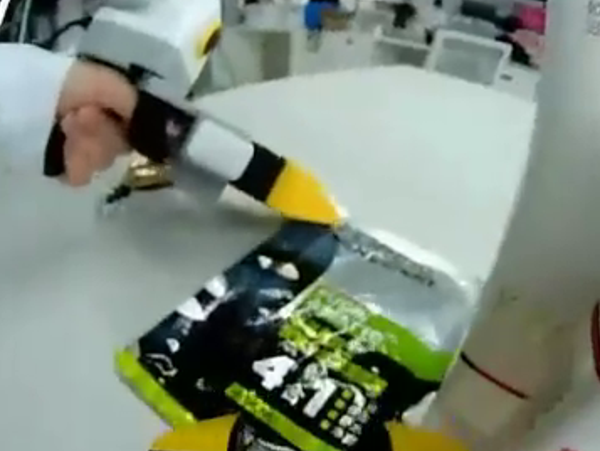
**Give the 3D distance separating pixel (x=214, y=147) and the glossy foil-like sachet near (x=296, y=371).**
around 10.9 centimeters

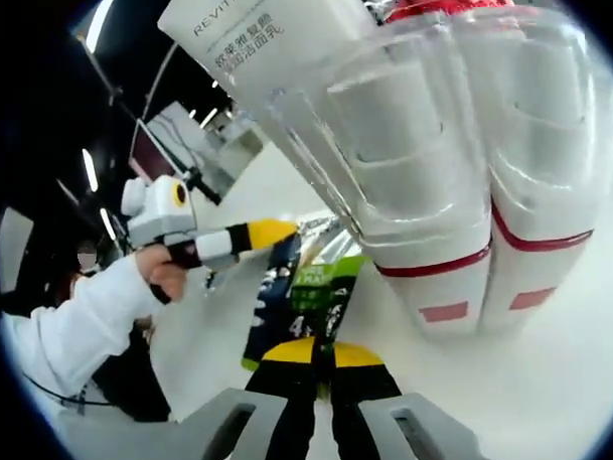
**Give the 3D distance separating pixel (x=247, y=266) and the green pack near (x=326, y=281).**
around 13.1 centimeters

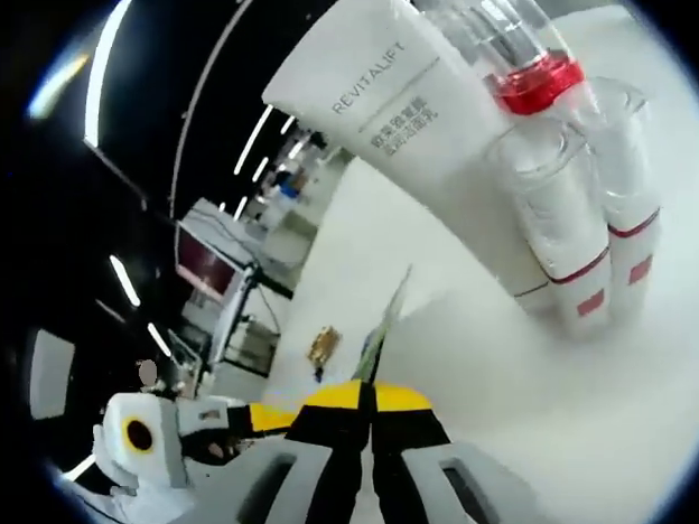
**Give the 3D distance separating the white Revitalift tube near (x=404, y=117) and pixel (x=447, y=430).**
around 17.9 centimeters

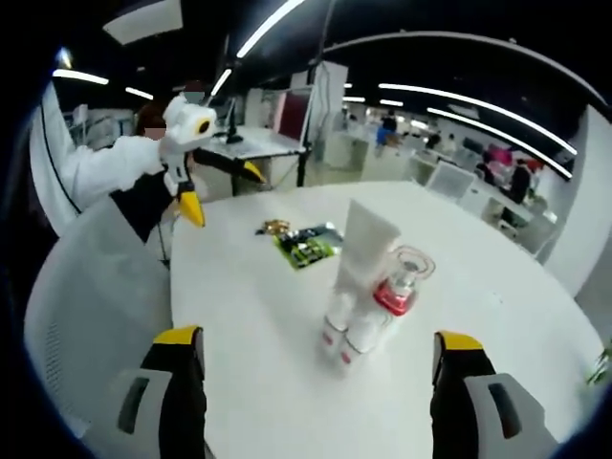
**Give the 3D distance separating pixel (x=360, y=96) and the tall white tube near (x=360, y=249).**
around 521.3 centimeters

